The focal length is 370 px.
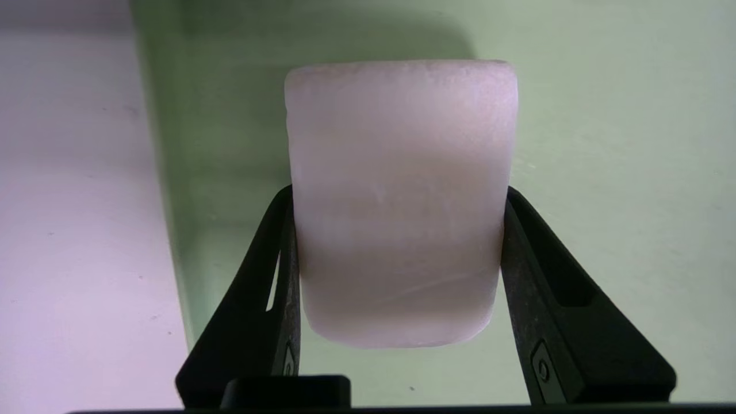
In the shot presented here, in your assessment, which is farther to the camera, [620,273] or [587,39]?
[620,273]

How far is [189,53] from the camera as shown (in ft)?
0.374

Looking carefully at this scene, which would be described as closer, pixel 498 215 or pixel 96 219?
pixel 498 215

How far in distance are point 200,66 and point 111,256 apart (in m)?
0.082

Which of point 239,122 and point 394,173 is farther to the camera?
point 239,122

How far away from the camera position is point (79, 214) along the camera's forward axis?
134 mm

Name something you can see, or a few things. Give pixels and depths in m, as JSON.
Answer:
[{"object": "tray", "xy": [632, 144], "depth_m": 0.122}]

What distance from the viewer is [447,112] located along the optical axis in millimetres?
96

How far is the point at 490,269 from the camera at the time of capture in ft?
0.362

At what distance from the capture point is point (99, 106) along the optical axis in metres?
0.121

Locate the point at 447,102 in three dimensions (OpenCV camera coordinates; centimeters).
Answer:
(2.1, -2.6, 9.5)

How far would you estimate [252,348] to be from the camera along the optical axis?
71 millimetres

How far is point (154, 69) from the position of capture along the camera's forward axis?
11.6 cm

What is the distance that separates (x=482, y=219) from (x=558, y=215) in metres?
0.044

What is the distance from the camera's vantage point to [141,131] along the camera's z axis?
12.3 centimetres

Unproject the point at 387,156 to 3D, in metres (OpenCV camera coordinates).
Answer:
(0.006, -0.013, 0.098)

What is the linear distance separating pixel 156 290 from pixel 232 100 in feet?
0.272

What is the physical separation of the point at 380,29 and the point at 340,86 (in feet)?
0.098
